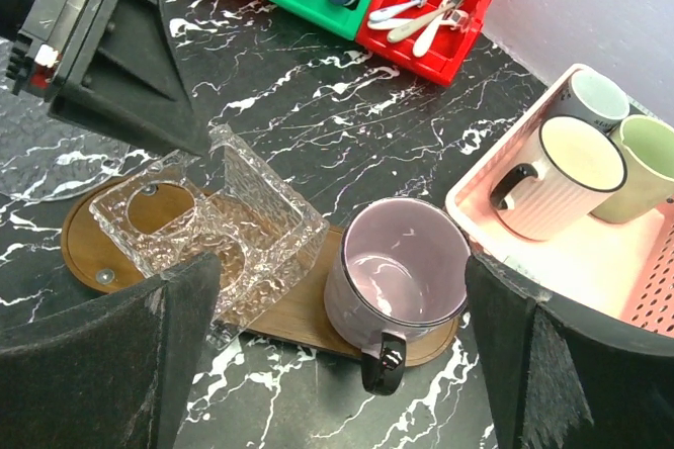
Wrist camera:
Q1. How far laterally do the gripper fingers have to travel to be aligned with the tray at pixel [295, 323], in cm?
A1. left: 4.2

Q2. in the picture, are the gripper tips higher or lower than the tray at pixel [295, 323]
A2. higher

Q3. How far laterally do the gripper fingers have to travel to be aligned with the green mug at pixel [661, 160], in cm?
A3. right: 32.1

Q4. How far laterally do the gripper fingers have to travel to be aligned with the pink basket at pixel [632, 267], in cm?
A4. right: 29.5

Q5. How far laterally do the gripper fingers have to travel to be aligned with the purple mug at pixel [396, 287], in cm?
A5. right: 3.5

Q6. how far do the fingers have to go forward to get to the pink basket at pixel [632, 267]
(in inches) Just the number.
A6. 6.5

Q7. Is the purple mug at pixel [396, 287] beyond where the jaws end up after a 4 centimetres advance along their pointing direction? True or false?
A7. true

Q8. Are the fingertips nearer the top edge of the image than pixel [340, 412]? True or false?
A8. true

